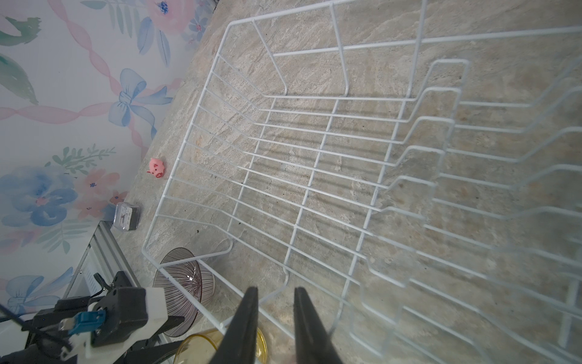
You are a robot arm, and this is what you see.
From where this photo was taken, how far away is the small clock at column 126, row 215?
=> About 49.0 cm.
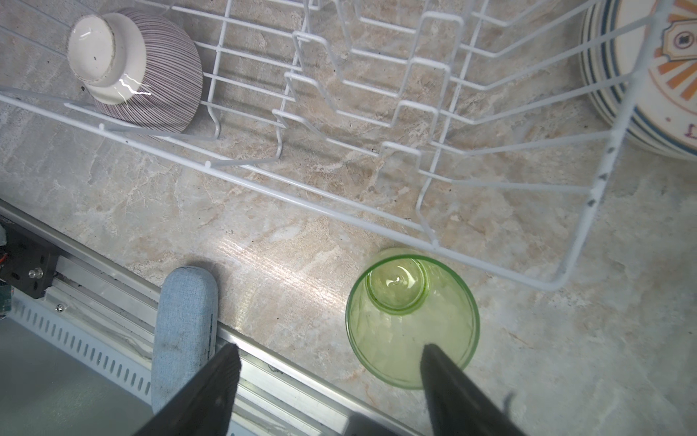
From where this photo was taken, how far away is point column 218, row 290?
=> About 28.0 cm.
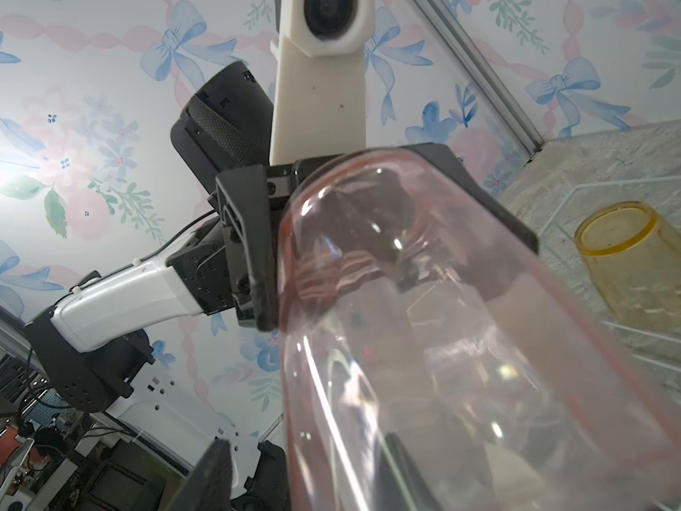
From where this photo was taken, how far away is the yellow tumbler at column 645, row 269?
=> About 32.8 cm.
